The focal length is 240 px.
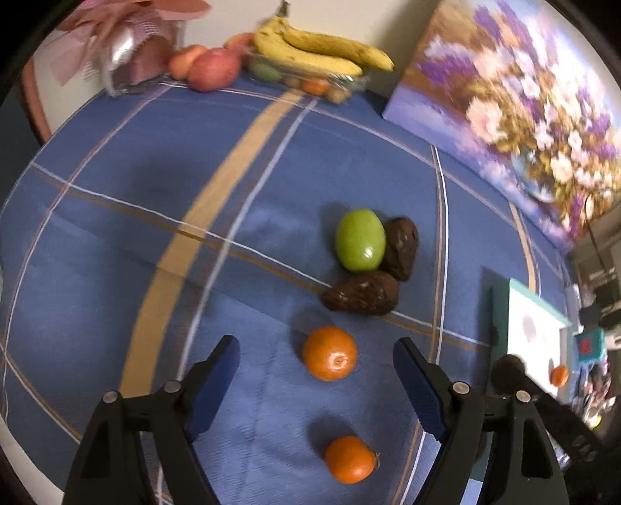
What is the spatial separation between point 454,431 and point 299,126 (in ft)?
0.982

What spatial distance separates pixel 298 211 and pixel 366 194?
0.075 m

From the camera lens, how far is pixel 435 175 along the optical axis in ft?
0.907

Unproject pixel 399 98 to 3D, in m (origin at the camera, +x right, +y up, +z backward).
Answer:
(0.129, 0.262, -0.270)

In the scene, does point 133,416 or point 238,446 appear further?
point 238,446

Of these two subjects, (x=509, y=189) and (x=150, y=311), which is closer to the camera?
(x=150, y=311)

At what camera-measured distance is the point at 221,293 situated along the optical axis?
0.532 ft

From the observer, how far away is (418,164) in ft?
0.898

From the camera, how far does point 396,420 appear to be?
0.517ft

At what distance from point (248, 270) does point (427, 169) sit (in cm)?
26.6

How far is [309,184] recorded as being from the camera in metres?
0.215

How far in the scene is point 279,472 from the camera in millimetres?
124

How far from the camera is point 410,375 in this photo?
0.086m

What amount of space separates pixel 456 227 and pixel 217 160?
27.7 centimetres

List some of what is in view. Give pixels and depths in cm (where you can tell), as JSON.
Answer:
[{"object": "flower painting", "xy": [516, 109]}, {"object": "orange", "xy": [329, 352], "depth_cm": 14.0}, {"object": "pink gift bag", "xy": [128, 43]}, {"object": "green fruit", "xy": [361, 240], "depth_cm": 17.1}]

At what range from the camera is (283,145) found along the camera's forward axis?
227 mm

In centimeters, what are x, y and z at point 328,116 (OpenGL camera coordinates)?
(1.8, 20.9, -26.8)
